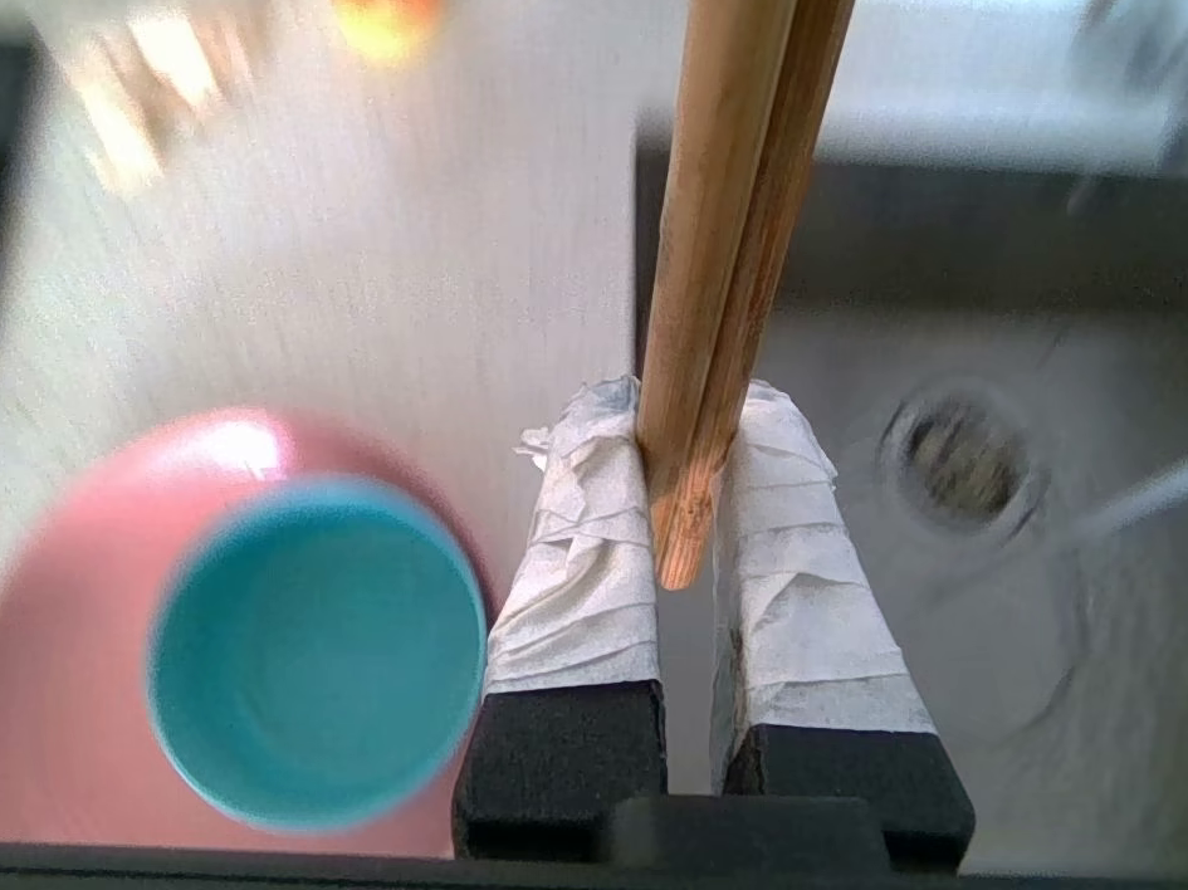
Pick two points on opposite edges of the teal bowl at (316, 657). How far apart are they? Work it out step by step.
Physical size: about 12.3 cm
Edges: (316, 479), (316, 829)
Size in the image = 829 - 479 = 350 px
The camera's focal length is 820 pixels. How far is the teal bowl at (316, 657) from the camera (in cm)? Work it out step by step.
Depth = focal length * physical size / size in the image = 820 * 12.3 / 350 = 28.8 cm
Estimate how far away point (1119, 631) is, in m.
0.582
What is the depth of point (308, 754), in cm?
30.5
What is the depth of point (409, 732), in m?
0.311
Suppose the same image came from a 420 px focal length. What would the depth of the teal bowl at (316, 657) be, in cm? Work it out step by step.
Depth = focal length * physical size / size in the image = 420 * 12.3 / 350 = 14.8 cm
